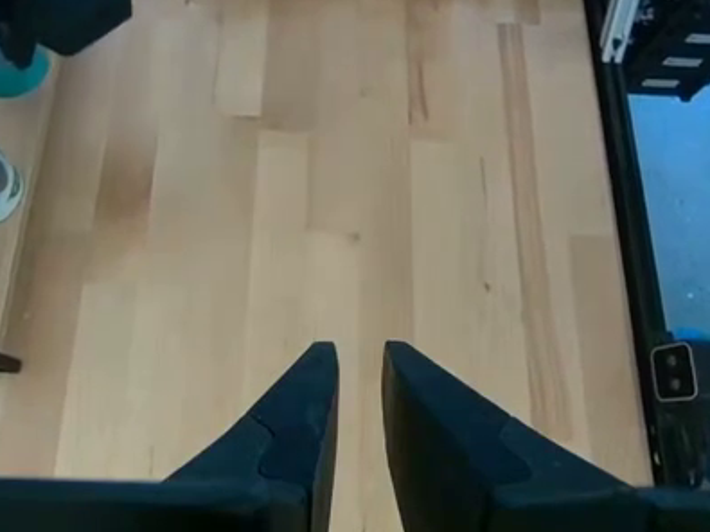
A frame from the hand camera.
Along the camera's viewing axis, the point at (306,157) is 538 mm out.
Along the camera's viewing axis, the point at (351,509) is 448 mm out.
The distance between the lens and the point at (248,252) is 502 mm.
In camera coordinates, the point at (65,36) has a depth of 322 mm.
